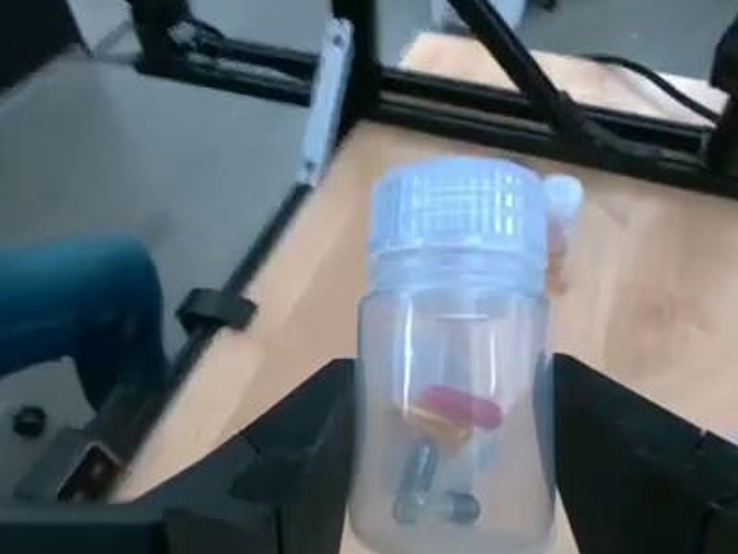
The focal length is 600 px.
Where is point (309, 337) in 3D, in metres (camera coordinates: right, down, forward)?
(-0.044, 0.045, 0.452)

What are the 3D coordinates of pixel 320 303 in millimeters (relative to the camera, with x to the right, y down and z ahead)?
(-37, 21, 472)

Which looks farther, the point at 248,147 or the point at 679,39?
the point at 679,39

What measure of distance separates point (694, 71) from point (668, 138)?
1.81 metres

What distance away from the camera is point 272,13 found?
242.1 cm

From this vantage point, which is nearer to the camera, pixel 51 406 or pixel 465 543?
pixel 465 543

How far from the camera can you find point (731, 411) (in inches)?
15.56

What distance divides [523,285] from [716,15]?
2747 millimetres

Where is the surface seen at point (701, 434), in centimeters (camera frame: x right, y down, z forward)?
(4.1, 1.9, 7.2)

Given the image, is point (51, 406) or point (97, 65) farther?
point (97, 65)

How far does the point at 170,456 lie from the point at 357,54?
0.38m

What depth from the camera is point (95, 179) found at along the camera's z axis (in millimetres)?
1861

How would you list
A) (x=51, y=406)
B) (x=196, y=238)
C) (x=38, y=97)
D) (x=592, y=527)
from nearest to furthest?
(x=592, y=527), (x=51, y=406), (x=196, y=238), (x=38, y=97)

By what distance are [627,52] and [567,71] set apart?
1749mm

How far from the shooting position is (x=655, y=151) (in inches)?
21.00

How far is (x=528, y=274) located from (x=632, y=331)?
38.4 centimetres

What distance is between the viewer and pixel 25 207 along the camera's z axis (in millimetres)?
1796

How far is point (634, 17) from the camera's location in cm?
229.3

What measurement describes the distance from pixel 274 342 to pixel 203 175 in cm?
150.8

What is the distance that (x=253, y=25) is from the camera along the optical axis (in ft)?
7.79

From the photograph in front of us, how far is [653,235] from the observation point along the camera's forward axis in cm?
50.0

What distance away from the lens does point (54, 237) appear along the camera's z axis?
1.71 metres

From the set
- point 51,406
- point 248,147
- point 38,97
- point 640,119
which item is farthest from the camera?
point 38,97
